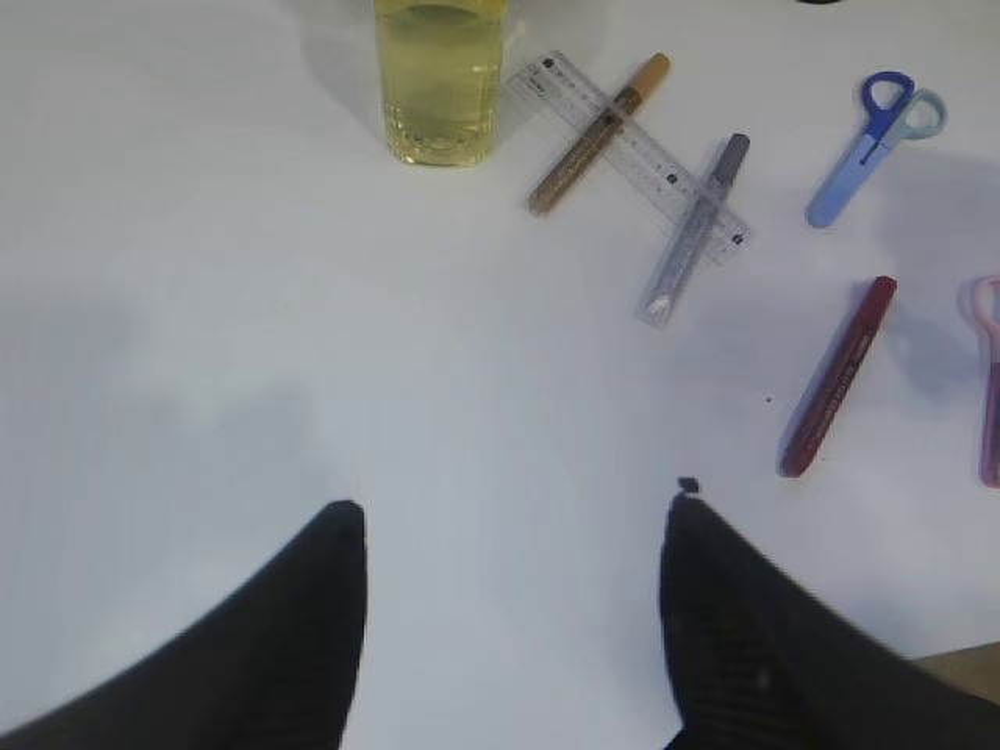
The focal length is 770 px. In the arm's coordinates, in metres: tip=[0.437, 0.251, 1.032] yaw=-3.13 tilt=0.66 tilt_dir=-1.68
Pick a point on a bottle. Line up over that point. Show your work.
Bottle: pixel (439, 80)
Going straight down, the gripper lands at: (455, 570)
Offset right in the picture ≈ -0.014 m
Offset up in the picture ≈ 0.223 m
Picture right, in the arm's axes = (cos(yaw), sin(yaw)) = (cos(-3.13), sin(-3.13)) = (-1.000, -0.012)
Picture up, in the arm's axes = (-sin(yaw), cos(yaw)) = (0.012, -1.000)
Move = offset right × picture right + offset up × picture up = -0.014 × (-1.000, -0.012) + 0.223 × (0.012, -1.000) = (0.017, -0.223) m
New position = tip + move = (0.437, 0.251) + (0.017, -0.223) = (0.454, 0.028) m
Length of the move = √(0.017² + (-0.223)²) = 0.224 m
Already lined up (within 0.02 m)? 0.224 ≥ 0.02, so no
